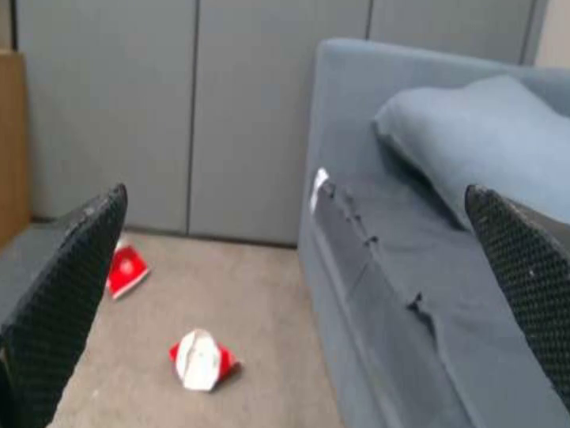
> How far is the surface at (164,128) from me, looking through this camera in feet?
4.4
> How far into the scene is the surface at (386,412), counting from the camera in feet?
1.9
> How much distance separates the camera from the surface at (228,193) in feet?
4.7
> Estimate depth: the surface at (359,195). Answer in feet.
2.9
